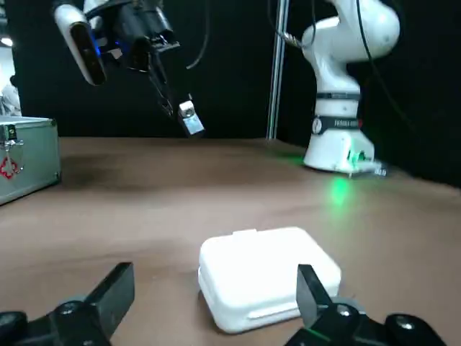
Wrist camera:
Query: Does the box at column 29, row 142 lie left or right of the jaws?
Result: left
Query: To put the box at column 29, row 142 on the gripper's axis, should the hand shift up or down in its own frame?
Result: up
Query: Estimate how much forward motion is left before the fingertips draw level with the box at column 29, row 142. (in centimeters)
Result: 29.3
